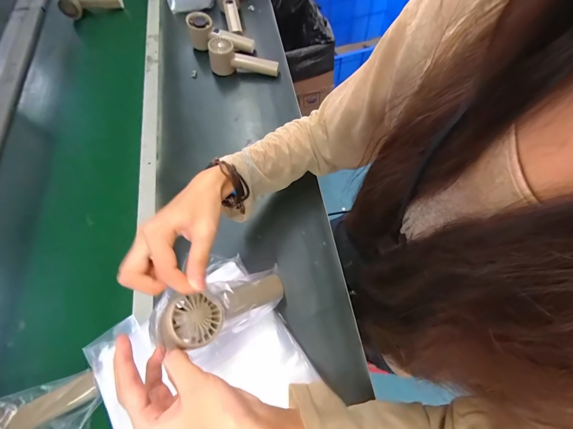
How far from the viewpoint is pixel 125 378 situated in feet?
0.727

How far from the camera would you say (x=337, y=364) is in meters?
0.385

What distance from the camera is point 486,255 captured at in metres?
0.182

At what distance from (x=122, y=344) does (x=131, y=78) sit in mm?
742

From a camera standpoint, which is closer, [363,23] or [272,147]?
[272,147]

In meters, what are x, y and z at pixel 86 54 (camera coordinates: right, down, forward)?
(-0.519, -0.417, 0.698)

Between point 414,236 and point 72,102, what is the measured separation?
0.838 m

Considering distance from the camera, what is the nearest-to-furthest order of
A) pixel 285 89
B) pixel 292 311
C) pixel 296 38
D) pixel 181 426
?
1. pixel 181 426
2. pixel 292 311
3. pixel 285 89
4. pixel 296 38

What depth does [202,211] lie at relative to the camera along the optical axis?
0.268 metres

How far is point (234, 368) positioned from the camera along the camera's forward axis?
35.5 centimetres

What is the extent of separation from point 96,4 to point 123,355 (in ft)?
2.926

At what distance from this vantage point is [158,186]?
507 millimetres

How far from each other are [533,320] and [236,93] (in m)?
0.629

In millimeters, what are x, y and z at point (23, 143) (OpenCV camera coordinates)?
(-616, -167, 630)

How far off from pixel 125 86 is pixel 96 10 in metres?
0.213

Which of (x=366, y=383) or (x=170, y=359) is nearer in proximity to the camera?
(x=170, y=359)

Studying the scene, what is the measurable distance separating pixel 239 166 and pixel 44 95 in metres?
0.658

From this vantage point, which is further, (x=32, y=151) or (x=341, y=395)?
(x=32, y=151)

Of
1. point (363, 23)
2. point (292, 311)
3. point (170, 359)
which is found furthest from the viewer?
point (363, 23)

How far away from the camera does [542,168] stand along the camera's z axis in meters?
0.168

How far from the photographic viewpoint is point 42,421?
339 mm

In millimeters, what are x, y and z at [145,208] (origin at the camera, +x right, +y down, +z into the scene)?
(-271, -11, 518)

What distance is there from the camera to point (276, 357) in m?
0.363
